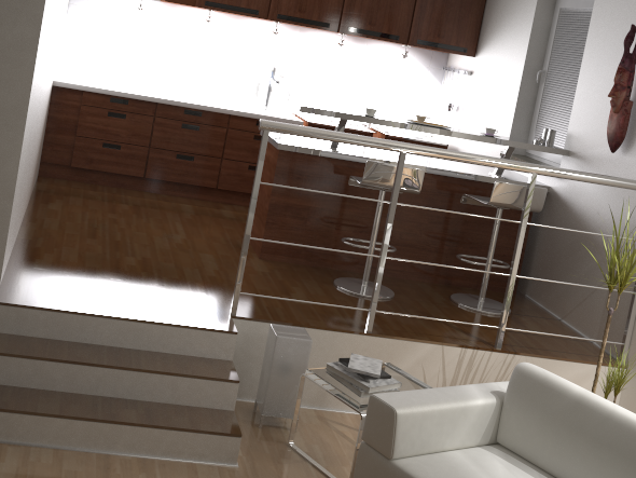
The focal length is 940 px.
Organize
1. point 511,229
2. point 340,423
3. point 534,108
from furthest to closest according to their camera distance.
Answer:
point 534,108 > point 511,229 > point 340,423

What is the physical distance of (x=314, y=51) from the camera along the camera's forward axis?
8.45 meters

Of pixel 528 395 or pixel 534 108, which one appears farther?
pixel 534 108

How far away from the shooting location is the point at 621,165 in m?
5.89

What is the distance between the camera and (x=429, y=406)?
4.06 m

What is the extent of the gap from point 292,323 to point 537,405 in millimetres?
1451

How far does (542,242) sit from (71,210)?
10.8 feet

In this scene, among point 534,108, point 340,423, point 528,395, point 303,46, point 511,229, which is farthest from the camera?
point 303,46

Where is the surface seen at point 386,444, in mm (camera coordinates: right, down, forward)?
(265, 803, 3962)

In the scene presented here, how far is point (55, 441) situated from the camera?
13.9 ft

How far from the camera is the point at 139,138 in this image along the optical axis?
7662 millimetres

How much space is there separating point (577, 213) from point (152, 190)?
3.40 metres

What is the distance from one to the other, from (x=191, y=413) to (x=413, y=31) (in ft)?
14.8

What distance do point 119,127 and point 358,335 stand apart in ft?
10.8

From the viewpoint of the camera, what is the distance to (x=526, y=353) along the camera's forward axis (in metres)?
5.52

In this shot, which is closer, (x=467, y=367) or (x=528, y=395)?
(x=528, y=395)

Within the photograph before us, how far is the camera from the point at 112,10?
313 inches

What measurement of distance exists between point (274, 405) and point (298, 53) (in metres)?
4.31

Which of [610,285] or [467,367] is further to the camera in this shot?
[467,367]

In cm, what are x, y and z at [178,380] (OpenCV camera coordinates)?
(-66, 66, 456)

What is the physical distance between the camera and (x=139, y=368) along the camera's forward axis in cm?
451

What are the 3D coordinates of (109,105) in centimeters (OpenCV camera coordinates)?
(-170, -108, 754)

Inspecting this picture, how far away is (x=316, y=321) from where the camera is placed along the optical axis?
5.29m
